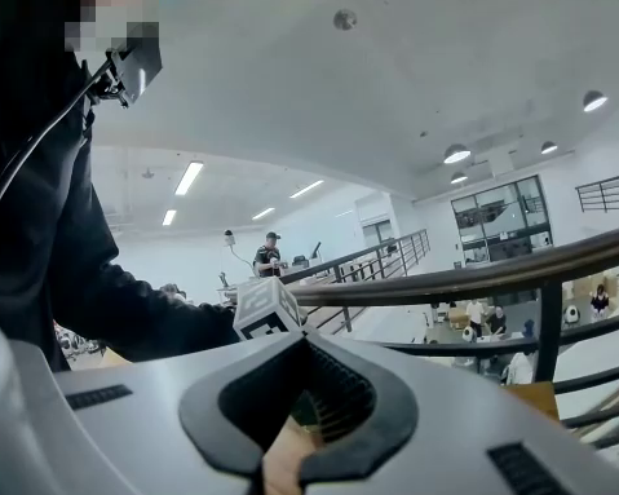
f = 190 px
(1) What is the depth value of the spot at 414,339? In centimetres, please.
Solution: approx. 355.5 cm
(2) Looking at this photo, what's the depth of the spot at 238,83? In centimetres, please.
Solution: approx. 155.4 cm
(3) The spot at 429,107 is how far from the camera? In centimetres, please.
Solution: approx. 300.9 cm
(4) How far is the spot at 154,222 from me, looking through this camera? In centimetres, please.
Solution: approx. 505.1 cm
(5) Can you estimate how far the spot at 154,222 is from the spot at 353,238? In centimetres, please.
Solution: approx. 609.3 cm
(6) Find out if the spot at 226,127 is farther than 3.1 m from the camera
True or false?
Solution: false
